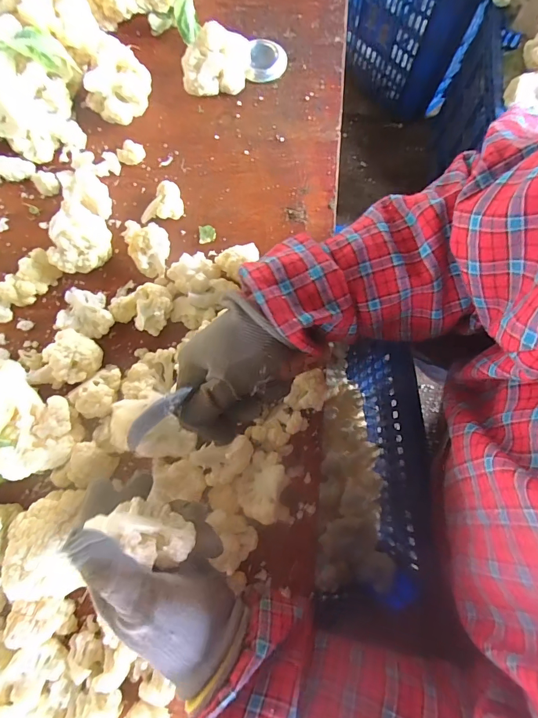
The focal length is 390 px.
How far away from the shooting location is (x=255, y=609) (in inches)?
10.01

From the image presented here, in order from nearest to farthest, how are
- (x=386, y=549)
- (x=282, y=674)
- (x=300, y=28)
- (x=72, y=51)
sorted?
1. (x=282, y=674)
2. (x=72, y=51)
3. (x=300, y=28)
4. (x=386, y=549)

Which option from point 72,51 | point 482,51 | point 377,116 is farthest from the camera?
point 377,116

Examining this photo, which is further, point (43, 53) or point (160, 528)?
point (43, 53)

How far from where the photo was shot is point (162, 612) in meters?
0.216

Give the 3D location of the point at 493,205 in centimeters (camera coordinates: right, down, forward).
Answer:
(12.4, -8.5, 21.4)

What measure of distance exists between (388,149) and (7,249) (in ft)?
2.783

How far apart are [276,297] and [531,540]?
0.646 ft

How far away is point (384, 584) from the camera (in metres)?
0.537

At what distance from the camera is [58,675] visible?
328mm

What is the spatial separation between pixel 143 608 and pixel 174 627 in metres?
0.022

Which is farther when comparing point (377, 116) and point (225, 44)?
point (377, 116)

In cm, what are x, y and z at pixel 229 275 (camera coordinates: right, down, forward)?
(-4.3, -9.0, 41.9)

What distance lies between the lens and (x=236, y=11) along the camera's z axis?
20.39 inches

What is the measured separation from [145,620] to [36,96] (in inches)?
20.41

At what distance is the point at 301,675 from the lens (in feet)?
0.754

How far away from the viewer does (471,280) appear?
0.809ft

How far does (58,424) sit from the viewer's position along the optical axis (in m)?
0.342

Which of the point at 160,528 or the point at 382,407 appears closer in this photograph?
the point at 160,528

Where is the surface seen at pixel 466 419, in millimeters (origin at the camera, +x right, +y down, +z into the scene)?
(138, 42, 270)

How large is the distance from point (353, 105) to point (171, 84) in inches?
26.20

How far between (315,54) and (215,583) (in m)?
0.607

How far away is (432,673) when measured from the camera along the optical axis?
260 millimetres
